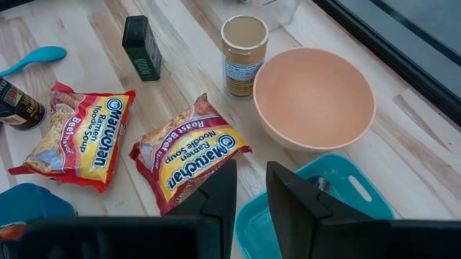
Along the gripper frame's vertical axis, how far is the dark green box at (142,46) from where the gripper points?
The TCP, moving up or down in gripper coordinates to center on the dark green box at (142,46), needs to go 0.051 m up.
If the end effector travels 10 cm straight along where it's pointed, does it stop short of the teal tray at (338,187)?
Yes
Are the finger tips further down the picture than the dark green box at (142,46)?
Yes.
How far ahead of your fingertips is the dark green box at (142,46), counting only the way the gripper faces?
The forward offset of the dark green box at (142,46) from the gripper's fingertips along the tool axis is 0.240 m.
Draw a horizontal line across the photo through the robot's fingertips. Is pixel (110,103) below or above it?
Pixel (110,103) appears above the robot's fingertips in the photo.
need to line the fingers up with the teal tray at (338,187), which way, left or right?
In the photo, the teal tray at (338,187) is found to the right of the gripper.
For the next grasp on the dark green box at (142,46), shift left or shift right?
To line up with the dark green box at (142,46), the gripper must shift left.
